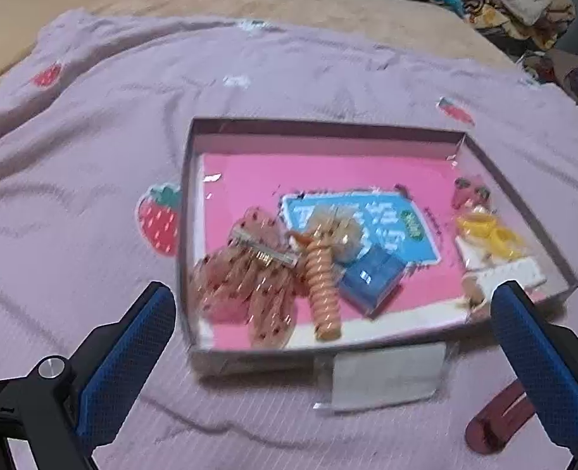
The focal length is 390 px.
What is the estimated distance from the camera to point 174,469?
0.183m

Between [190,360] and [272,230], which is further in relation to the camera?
[272,230]

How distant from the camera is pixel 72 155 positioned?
32.0cm

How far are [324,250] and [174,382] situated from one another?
0.433ft

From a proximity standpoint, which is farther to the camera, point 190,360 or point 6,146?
point 6,146

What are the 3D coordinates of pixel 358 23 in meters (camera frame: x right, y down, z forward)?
(0.144, -0.458, 0.751)

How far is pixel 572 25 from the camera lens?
1346mm

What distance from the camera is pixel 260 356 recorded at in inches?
7.97

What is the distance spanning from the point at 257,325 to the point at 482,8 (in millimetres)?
1798

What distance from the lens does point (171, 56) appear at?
475 millimetres

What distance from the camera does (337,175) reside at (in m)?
0.372

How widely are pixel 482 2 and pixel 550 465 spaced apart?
1.819m

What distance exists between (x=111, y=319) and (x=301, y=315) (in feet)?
0.421

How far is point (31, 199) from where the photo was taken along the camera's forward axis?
0.286 m

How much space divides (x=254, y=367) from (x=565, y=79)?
5.680ft

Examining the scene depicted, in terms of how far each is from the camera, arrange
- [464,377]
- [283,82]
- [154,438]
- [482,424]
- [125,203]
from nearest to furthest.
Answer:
1. [154,438]
2. [482,424]
3. [464,377]
4. [125,203]
5. [283,82]

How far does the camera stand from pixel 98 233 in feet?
0.914

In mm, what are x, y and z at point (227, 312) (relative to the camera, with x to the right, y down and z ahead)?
(-39, 49, 240)

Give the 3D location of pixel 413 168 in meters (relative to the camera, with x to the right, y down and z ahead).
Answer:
(0.133, -0.070, 0.399)

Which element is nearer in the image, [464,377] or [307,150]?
[464,377]

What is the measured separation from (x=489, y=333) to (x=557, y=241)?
0.166 meters

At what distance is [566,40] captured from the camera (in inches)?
55.18

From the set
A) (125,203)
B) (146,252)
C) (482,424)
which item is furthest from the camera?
(125,203)
